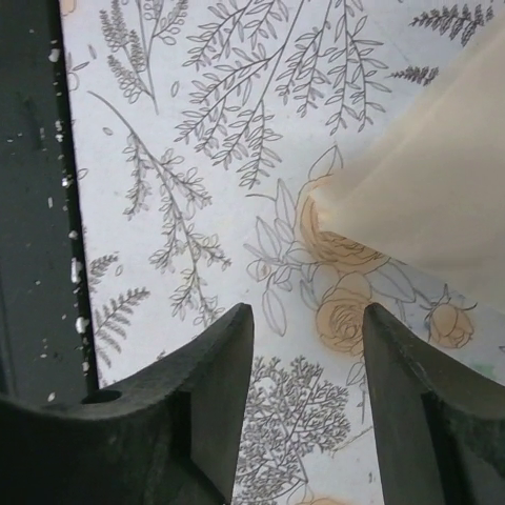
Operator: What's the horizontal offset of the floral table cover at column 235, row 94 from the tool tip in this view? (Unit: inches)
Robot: 1.1 inches left
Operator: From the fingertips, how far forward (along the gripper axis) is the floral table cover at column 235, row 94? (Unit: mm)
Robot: 75 millimeters
